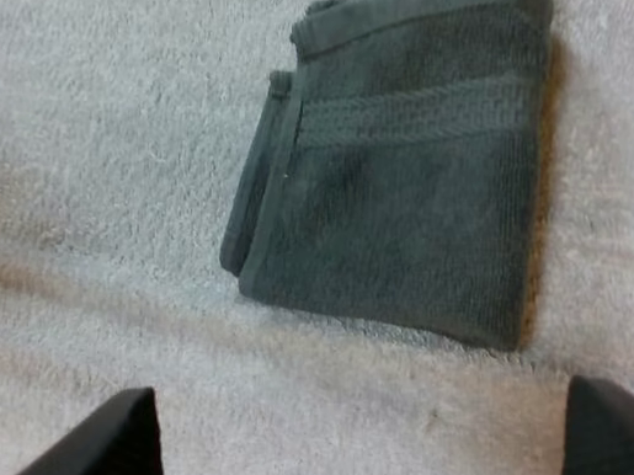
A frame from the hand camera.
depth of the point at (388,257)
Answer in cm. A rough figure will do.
Maybe 36 cm.
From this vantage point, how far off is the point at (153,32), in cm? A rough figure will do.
45 cm from the camera.
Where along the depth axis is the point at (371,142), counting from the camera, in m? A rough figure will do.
The camera is 0.38 m from the point at (371,142).
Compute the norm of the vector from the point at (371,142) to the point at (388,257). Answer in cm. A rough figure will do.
approx 6 cm
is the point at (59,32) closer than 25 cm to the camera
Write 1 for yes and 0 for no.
0
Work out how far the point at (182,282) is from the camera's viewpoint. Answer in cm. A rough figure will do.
Close to 41 cm.
